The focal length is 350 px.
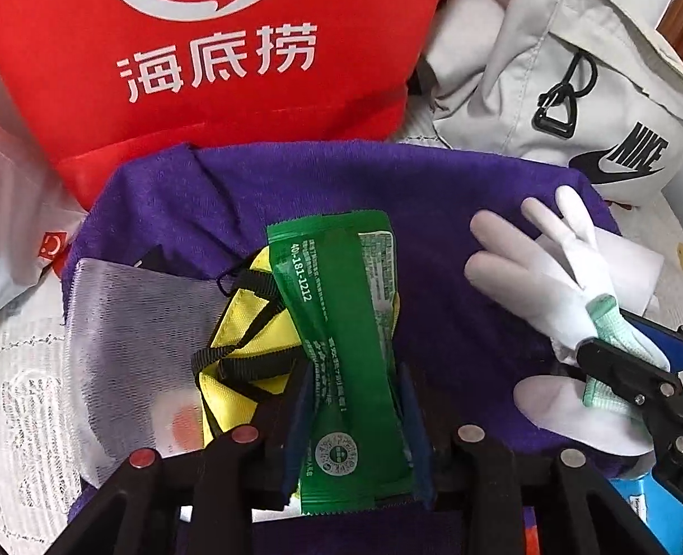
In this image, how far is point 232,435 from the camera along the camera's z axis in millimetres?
76

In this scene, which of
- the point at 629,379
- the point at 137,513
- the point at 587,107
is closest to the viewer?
the point at 137,513

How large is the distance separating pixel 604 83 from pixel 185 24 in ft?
0.81

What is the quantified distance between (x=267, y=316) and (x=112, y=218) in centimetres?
10.0

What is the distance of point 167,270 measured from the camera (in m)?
0.16

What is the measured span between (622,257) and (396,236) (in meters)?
0.14

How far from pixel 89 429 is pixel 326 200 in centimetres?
16.6

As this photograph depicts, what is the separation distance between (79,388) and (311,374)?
89mm

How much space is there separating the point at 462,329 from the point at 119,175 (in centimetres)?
20.8

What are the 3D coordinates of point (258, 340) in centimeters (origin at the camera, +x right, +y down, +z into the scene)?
(-3.4, 2.5, 13.6)

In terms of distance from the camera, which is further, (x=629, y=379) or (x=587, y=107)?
(x=587, y=107)

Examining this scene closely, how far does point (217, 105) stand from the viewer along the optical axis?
0.15 meters

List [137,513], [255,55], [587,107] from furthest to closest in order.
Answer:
[587,107] → [255,55] → [137,513]

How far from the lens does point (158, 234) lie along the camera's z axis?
0.531 ft

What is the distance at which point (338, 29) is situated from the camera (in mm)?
133

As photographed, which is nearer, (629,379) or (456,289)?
(629,379)

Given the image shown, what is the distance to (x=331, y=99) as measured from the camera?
0.563ft

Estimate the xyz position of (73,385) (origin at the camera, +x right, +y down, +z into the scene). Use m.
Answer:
(-0.100, 0.039, 0.094)

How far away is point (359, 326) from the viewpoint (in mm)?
119

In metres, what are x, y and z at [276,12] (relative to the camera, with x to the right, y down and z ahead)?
(-0.030, -0.116, 0.116)

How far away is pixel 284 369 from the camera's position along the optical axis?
5.08 inches

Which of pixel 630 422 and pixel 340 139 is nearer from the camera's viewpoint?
pixel 630 422

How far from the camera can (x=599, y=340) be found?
0.12 meters
